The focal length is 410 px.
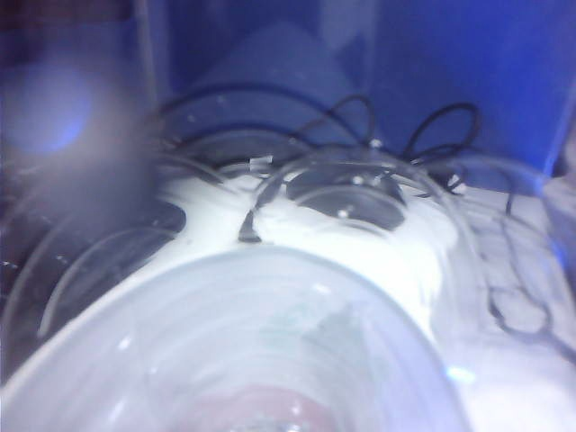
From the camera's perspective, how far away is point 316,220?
1.086 ft

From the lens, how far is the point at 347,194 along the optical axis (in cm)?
34.7
